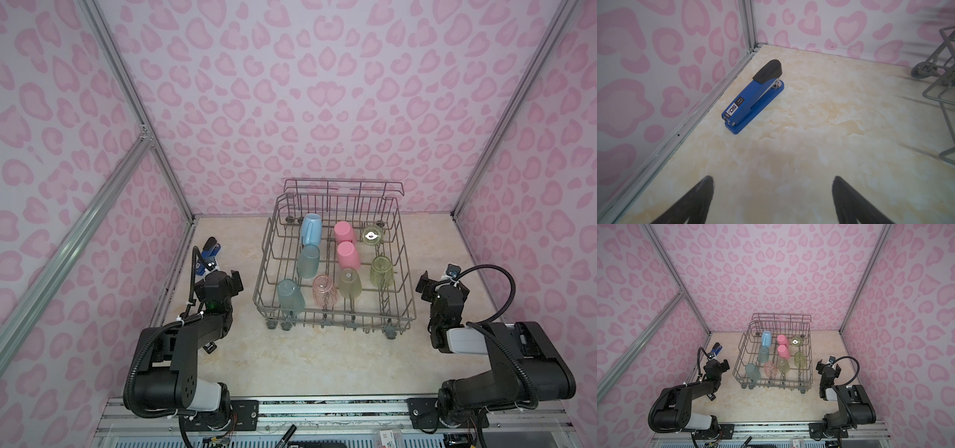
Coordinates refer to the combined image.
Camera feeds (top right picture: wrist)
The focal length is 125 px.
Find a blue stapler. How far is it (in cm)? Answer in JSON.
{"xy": [752, 99], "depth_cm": 21.6}
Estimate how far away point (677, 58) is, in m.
0.253
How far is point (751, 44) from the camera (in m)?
0.444
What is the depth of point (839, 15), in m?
0.323
